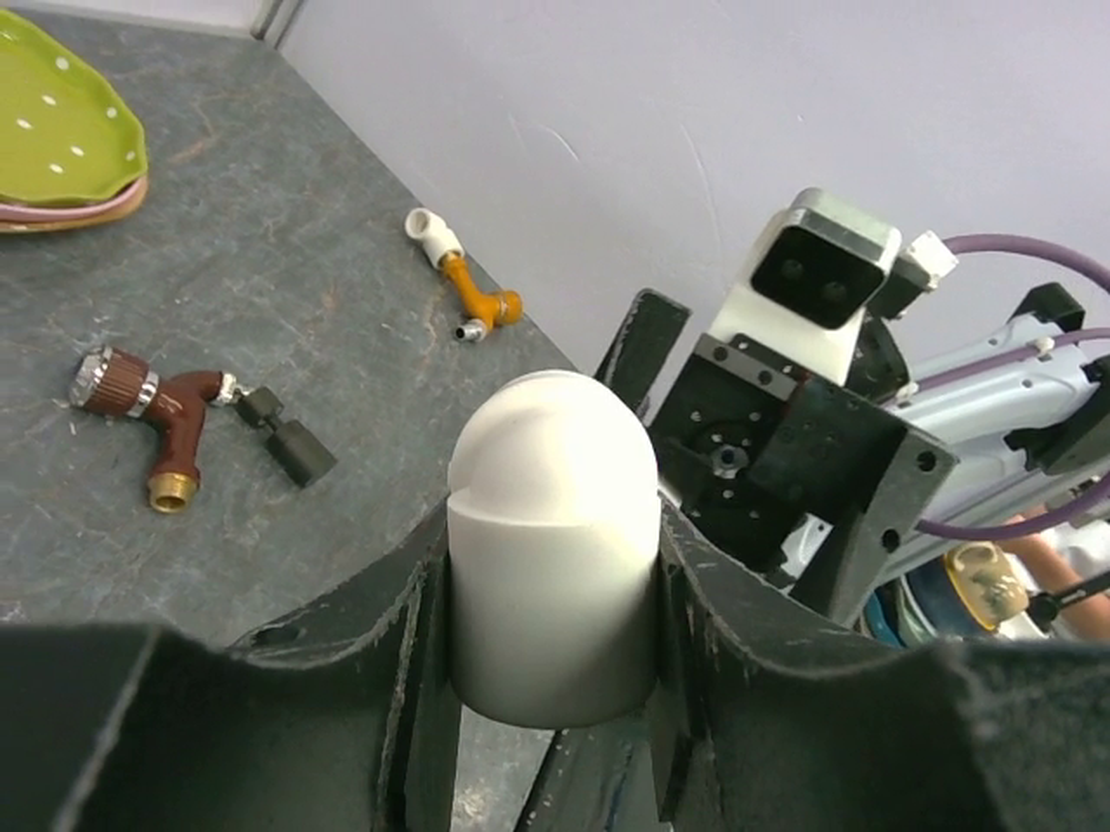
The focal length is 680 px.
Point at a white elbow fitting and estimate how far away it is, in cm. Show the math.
Location: (552, 475)
Edge pixels: (554, 371), (554, 727)
Apparent span = 727 − 371 = 356 px
Real span ≈ 5.8 cm
Depth = focal length × real span / apparent span = 680 × 5.8 / 356 = 11.1 cm
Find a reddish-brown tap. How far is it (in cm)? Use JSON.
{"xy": [117, 385], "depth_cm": 37.8}
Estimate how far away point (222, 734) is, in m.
0.04
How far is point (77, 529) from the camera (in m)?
0.35
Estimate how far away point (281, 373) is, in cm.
51.0
